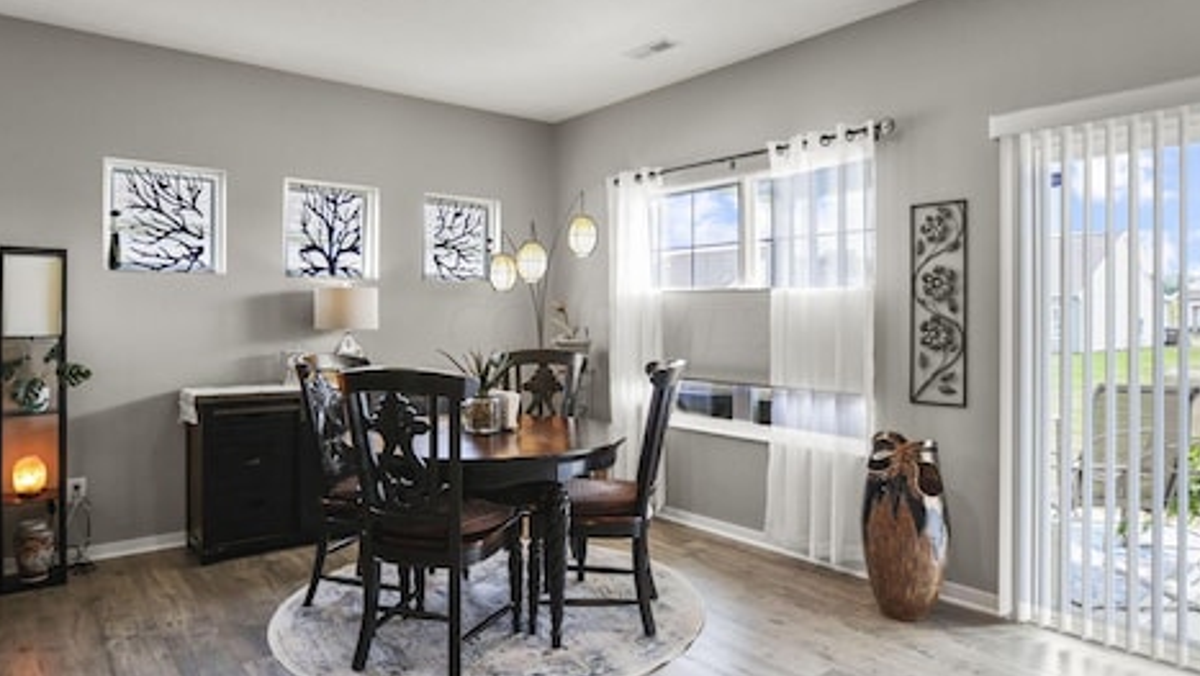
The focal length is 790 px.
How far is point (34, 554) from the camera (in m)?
3.75
